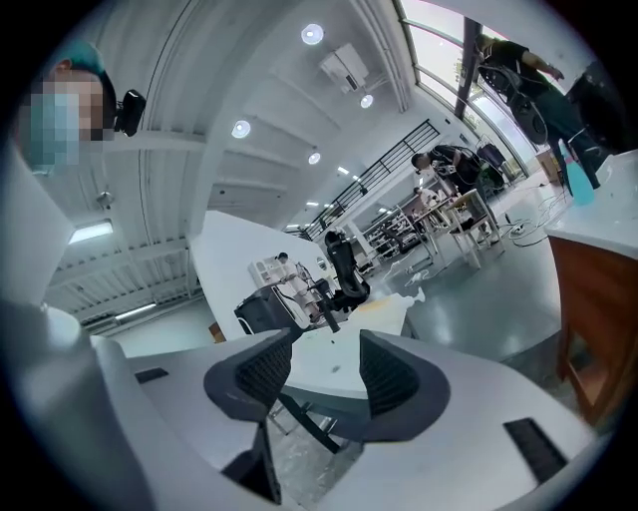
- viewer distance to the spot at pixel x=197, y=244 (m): 2.010
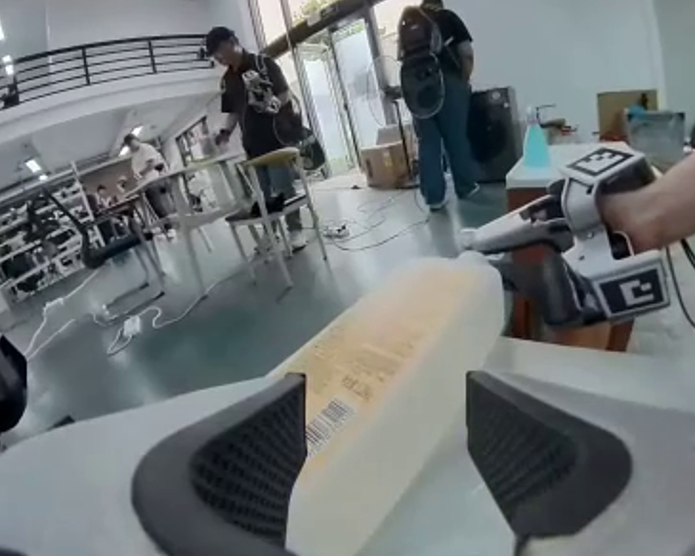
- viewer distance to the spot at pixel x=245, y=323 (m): 1.378
